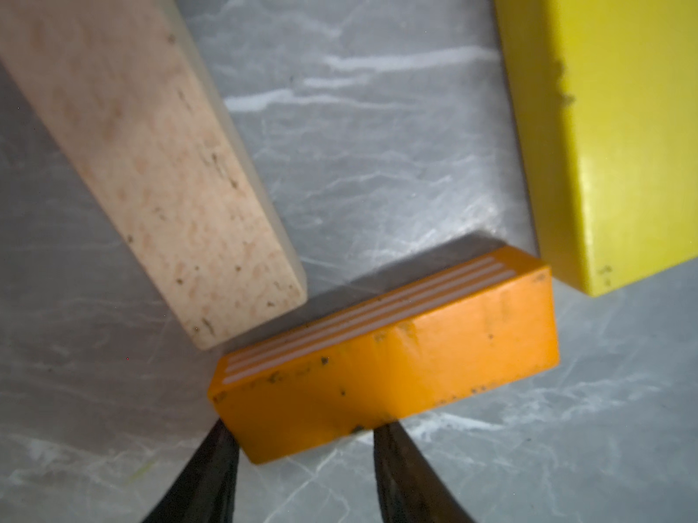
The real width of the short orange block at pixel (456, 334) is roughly 3.1 centimetres.
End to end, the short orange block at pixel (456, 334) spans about 8.6 centimetres.
